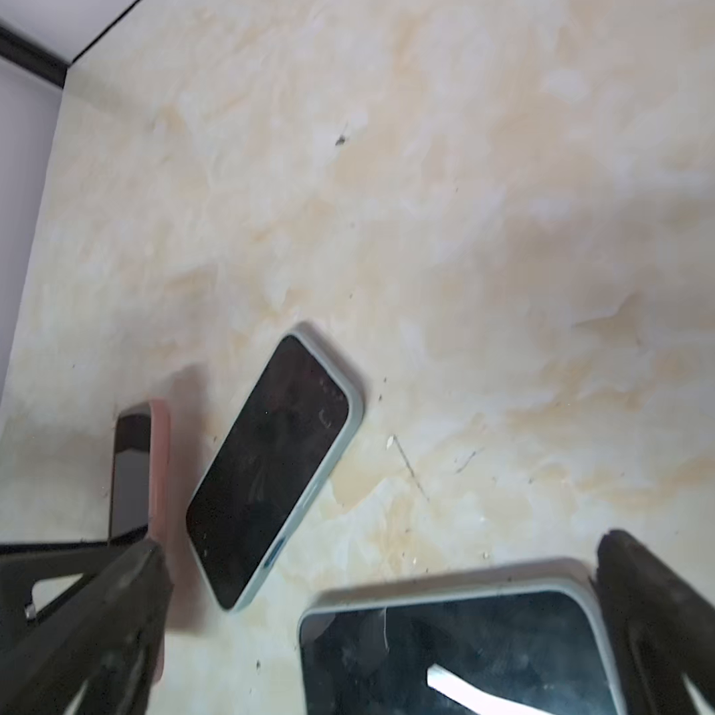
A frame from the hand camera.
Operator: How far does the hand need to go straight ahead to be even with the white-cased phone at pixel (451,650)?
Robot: 42 mm.
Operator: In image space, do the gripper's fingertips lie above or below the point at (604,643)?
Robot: Above.
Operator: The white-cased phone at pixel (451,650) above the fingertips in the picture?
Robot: No.
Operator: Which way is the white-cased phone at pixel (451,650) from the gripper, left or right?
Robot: Right.
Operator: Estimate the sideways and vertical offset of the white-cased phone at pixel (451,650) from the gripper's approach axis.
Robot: 30 mm right and 114 mm down.
